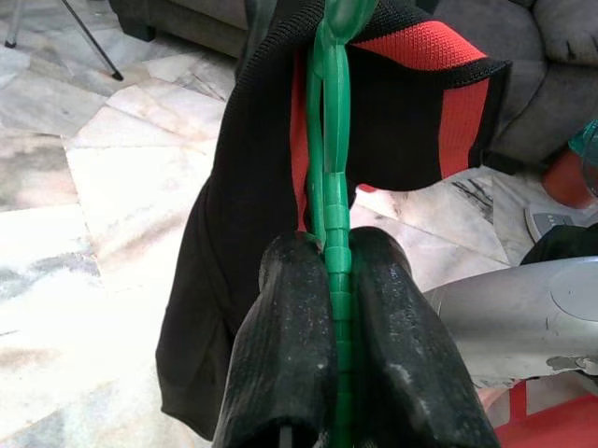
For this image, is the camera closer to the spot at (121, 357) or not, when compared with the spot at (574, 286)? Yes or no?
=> no
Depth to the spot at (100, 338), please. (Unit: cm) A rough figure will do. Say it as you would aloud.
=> eighty-one centimetres
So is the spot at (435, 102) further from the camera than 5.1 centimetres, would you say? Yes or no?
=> yes
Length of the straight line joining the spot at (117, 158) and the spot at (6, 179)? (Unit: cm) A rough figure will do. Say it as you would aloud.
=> twenty-eight centimetres
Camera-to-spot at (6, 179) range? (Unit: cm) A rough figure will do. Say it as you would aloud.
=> one hundred centimetres
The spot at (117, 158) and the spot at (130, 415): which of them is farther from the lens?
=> the spot at (117, 158)
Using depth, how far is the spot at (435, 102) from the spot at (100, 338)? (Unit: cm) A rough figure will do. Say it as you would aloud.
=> eighty-nine centimetres
